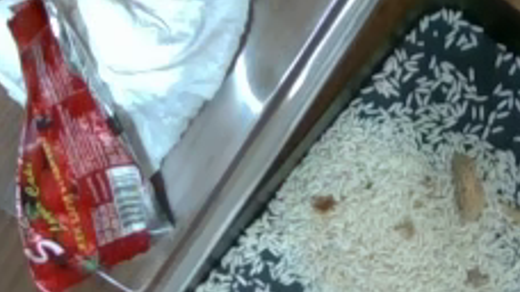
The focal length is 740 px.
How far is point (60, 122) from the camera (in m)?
0.335
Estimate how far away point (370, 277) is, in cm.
35.5
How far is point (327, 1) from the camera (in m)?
0.362
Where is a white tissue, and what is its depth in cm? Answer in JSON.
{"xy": [158, 17], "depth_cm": 34.7}
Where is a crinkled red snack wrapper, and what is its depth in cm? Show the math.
Pixel: (83, 188)
Opposite edges: (18, 10), (104, 267)
Size in the image = sqrt((104 - 18)**2 + (267 - 10)**2) = 271 px
Actual size ~ 12.7 cm
Distance from the camera = focal length * actual size / size in the image = 740 * 12.7 / 271 = 34.7 cm
